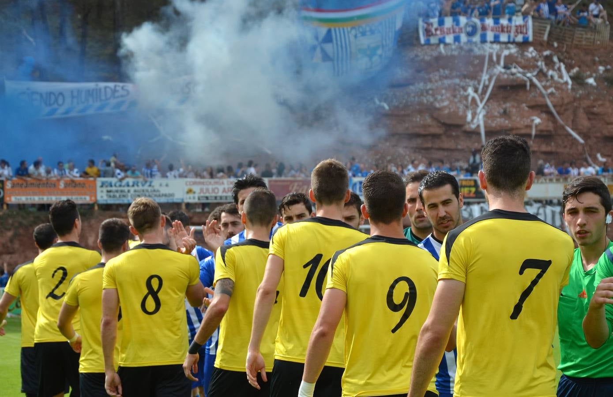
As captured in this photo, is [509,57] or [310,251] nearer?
[310,251]

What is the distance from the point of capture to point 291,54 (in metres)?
39.7

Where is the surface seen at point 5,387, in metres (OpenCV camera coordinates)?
(-4.30, 2.71, 9.36)

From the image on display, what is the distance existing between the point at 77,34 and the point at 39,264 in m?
34.1

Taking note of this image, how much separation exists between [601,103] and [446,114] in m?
10.6

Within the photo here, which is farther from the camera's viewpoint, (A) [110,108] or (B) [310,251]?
(A) [110,108]

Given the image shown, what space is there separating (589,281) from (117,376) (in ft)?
11.3

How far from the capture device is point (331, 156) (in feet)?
126

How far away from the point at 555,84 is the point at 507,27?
4.97m

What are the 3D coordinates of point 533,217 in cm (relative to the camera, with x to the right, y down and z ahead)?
(107, 9, 308)

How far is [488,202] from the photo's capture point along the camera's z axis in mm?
3111

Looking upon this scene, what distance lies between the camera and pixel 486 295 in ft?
9.68

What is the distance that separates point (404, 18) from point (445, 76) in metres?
4.64

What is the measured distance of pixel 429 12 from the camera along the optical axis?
42.0 metres

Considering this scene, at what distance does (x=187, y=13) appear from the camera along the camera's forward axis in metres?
38.7

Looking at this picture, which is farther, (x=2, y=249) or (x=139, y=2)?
(x=139, y=2)

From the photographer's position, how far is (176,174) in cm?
2855

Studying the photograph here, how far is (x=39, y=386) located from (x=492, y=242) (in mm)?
5793

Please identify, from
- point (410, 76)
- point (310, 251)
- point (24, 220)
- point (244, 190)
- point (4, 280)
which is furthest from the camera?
point (410, 76)

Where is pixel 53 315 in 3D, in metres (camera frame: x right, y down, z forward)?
(-2.68, 1.24, 6.95)

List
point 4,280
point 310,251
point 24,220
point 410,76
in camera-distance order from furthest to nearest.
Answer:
point 410,76
point 24,220
point 4,280
point 310,251

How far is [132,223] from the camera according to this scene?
5.16 m

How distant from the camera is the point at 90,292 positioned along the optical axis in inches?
228
